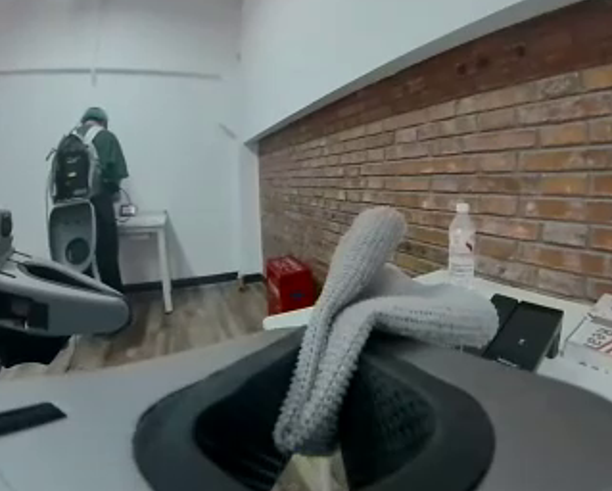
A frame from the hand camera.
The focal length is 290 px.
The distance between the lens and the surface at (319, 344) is 9.0 centimetres.
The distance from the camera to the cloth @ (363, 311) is 9.0 centimetres.
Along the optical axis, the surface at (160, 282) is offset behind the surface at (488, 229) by 200.2 centimetres.
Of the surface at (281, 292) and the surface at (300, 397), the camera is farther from the surface at (281, 292).
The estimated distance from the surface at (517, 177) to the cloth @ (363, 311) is 77.4 centimetres.
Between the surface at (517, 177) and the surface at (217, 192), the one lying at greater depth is the surface at (217, 192).
